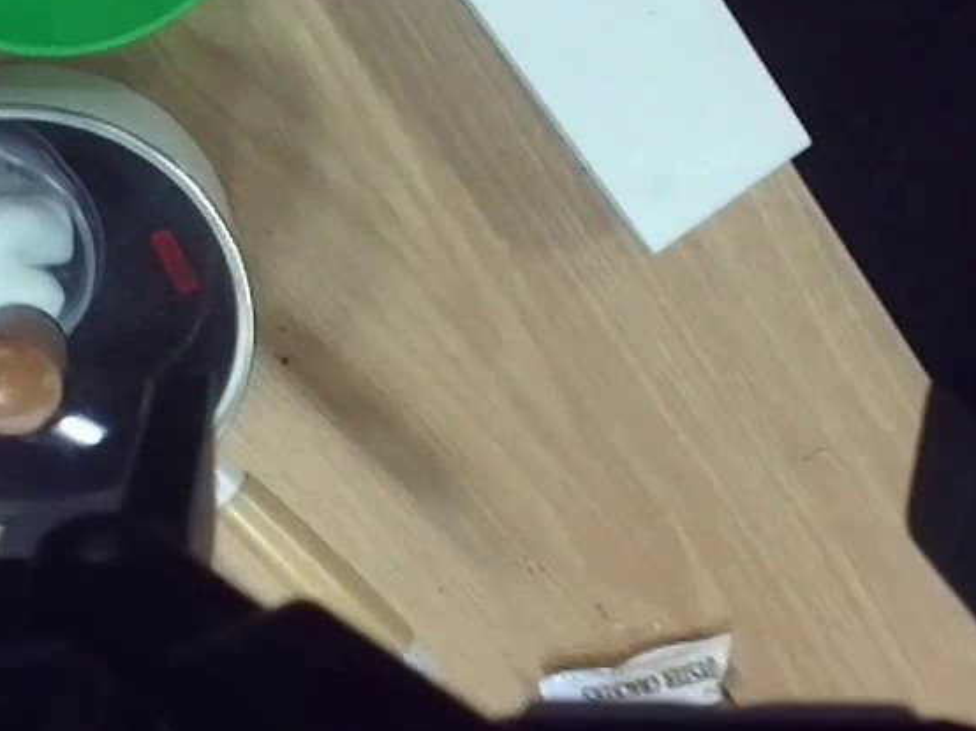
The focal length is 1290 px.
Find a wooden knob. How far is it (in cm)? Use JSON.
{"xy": [16, 361], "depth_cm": 41.8}
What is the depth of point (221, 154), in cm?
54.2
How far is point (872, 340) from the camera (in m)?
0.615
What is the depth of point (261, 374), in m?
0.582
